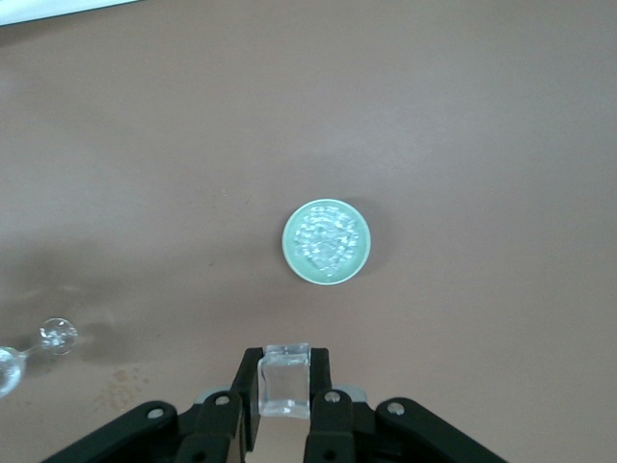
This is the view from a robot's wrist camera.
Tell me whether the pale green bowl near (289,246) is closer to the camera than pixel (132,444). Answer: nope
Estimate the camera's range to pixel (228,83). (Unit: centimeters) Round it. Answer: about 61 centimeters
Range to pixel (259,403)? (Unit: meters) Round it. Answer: about 0.14 meters
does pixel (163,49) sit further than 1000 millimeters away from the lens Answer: nope
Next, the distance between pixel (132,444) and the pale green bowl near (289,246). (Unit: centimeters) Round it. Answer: about 50 centimeters
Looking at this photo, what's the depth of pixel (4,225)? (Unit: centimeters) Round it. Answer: about 66 centimeters
